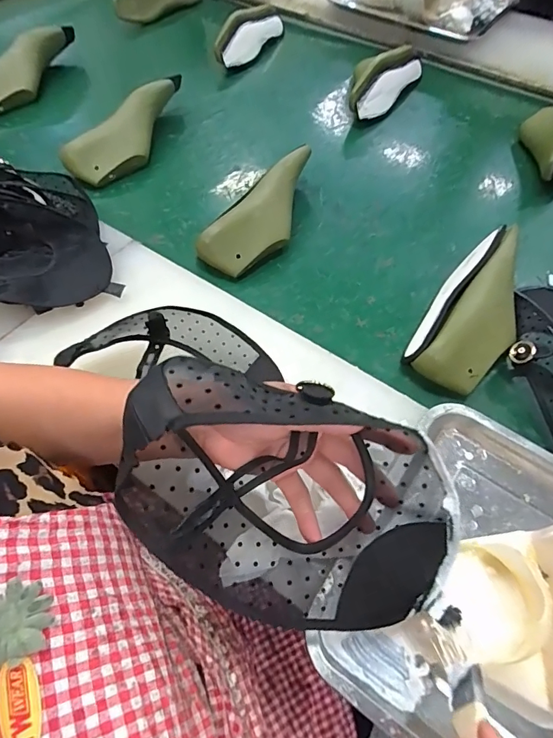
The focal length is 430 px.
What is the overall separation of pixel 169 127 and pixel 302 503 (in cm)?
85.9

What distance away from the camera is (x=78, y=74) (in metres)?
1.066

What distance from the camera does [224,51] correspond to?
970 millimetres

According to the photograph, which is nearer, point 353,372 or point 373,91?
point 353,372

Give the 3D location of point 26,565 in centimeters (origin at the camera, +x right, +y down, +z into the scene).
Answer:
(-13.1, 10.3, 22.6)

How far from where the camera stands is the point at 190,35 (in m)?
1.271

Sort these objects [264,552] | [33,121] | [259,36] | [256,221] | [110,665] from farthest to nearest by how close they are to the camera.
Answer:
[259,36]
[33,121]
[256,221]
[264,552]
[110,665]

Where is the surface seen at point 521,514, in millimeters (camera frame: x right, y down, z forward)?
(241, 143, 426)

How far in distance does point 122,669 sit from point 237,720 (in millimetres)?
160

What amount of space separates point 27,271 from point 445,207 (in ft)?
2.204

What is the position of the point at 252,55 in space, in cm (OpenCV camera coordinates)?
(-5.8, -75.2, 103.8)

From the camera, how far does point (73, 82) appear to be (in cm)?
103.7

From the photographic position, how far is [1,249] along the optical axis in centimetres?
60.7

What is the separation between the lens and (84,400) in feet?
1.072

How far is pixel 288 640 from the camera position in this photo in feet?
1.901

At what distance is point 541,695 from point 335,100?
0.962 meters

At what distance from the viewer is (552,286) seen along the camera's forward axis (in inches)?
25.55

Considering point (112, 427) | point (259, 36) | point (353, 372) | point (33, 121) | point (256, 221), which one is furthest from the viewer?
point (259, 36)

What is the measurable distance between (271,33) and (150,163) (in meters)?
0.565

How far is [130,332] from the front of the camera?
517mm

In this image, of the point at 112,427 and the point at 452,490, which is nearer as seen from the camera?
the point at 452,490

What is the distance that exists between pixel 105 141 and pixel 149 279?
0.372m
